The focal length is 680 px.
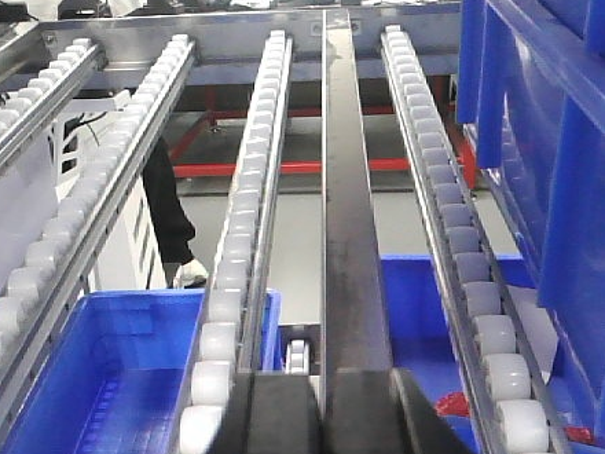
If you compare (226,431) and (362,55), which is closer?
(226,431)

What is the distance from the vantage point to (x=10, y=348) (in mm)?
440

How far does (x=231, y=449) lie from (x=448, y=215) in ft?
1.491

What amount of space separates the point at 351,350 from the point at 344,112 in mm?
394

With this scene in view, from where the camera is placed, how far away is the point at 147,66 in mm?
1143

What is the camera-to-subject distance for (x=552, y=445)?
34.1cm

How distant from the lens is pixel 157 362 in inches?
51.51

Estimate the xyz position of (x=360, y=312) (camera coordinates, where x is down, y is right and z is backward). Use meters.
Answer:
(0.051, 0.035, -0.405)

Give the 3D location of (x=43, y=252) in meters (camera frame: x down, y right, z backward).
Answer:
(0.019, -0.196, -0.521)

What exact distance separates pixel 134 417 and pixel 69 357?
16.1 cm

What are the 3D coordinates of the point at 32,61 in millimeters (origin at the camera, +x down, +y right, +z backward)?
(-243, -395, -1010)

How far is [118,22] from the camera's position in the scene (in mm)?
1053

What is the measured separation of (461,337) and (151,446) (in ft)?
2.772

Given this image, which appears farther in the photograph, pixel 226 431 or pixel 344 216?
pixel 344 216

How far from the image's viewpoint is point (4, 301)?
46.0 centimetres

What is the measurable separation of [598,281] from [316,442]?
311mm

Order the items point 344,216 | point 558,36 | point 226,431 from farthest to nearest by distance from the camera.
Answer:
point 344,216 → point 558,36 → point 226,431

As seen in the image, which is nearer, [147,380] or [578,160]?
[578,160]

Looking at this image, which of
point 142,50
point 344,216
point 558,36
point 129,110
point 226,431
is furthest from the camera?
point 142,50

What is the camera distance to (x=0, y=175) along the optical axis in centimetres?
73.0

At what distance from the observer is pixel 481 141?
1.851 feet

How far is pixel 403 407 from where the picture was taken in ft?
0.327

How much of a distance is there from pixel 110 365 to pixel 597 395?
1.080 meters
